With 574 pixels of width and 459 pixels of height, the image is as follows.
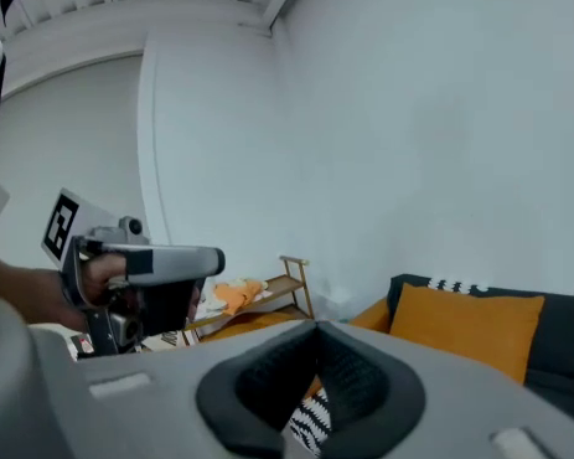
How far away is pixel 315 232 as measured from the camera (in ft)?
4.502

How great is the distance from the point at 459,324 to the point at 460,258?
269mm

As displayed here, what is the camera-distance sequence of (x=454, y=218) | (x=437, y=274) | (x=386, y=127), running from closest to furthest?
(x=454, y=218), (x=437, y=274), (x=386, y=127)

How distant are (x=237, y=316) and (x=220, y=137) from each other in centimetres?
111.8

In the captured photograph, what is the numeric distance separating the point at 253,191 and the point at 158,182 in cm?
58.9

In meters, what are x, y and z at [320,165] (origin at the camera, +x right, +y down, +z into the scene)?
(0.218, -0.429, 1.199)

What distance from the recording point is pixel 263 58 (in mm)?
1264

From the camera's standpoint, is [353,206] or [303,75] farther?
[303,75]

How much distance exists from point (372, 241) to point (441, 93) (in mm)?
774

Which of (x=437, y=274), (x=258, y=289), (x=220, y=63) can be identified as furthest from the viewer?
(x=220, y=63)

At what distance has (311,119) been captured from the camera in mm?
1172

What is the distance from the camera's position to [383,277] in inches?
36.48

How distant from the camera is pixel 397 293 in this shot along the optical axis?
77.2cm

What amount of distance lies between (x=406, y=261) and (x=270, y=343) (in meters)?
0.919

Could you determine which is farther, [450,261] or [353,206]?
[353,206]

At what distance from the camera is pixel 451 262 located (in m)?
0.583

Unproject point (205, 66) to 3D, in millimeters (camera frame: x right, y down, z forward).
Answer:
(-634, -1171, 1077)

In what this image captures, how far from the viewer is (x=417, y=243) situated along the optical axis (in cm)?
71.8

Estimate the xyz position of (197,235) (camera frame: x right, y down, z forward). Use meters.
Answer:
(-0.539, 0.034, 1.101)

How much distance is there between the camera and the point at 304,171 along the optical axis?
1.359 m

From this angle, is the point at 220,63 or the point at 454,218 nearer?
the point at 454,218

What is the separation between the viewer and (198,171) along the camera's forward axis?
1.101 m

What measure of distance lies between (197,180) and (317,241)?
0.907 m
